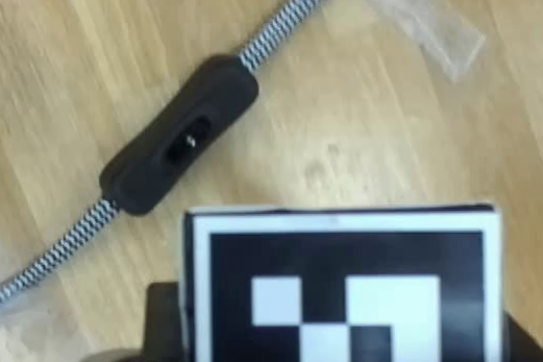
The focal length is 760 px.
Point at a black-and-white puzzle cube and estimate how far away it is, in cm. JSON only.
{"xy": [342, 300], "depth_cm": 13.1}
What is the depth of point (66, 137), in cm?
25.1
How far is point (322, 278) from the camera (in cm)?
13.2
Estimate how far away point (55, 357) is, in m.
0.26
